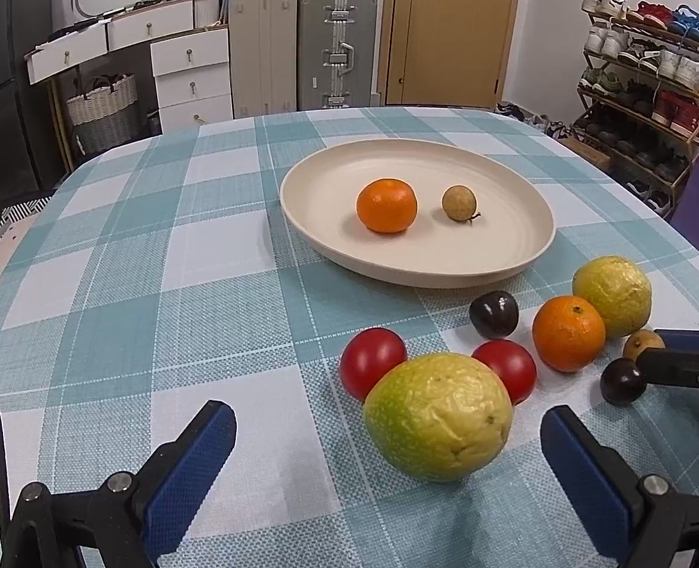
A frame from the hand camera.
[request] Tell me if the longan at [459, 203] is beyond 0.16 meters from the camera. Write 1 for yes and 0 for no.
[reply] 1
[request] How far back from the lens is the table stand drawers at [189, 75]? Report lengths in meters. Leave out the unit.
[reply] 1.468
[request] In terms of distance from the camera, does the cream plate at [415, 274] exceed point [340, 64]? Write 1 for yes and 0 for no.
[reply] 0
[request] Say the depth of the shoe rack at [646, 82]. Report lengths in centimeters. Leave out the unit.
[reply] 122.0
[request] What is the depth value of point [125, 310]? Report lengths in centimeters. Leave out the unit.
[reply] 23.2
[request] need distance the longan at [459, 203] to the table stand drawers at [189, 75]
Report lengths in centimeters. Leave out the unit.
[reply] 176.6
